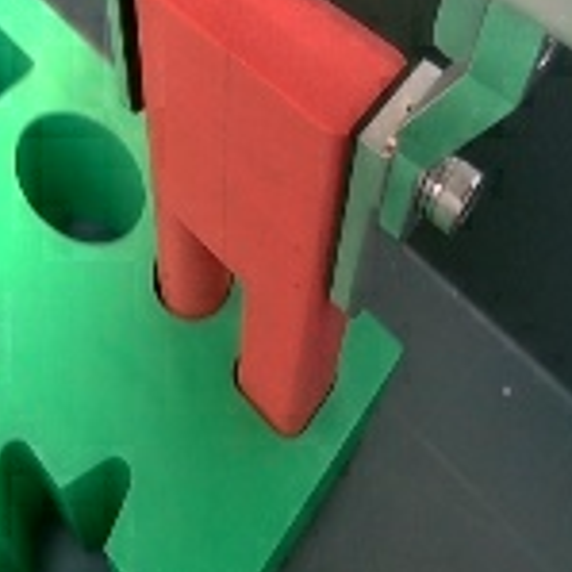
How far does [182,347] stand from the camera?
0.192 m

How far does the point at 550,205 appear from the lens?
0.796 feet

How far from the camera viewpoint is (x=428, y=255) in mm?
284

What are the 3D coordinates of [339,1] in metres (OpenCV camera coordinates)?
(0.022, -0.090, 0.258)

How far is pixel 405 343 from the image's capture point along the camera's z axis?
26.6 centimetres

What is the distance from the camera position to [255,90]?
0.119 m

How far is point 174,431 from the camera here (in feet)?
0.592

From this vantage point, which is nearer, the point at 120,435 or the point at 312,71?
the point at 312,71

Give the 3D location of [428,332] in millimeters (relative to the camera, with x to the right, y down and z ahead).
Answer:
(61, 15, 270)

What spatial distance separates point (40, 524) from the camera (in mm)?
205

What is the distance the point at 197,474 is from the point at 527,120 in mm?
158

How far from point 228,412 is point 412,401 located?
0.098 m

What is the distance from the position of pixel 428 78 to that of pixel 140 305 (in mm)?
117

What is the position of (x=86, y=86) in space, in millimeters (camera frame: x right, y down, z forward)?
(-81, -61, 235)

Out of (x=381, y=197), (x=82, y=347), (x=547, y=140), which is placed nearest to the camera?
(x=381, y=197)

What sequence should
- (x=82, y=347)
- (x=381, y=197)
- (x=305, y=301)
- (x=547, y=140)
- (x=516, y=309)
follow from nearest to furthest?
(x=381, y=197) < (x=305, y=301) < (x=82, y=347) < (x=547, y=140) < (x=516, y=309)

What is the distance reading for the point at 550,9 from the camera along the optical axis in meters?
0.074

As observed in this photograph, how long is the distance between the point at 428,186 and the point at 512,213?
15.6cm

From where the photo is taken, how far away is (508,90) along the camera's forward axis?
96 millimetres

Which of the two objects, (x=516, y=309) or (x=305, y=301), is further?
(x=516, y=309)

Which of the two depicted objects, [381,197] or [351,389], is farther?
[351,389]

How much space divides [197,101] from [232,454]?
84 mm

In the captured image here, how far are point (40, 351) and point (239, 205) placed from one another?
0.283ft
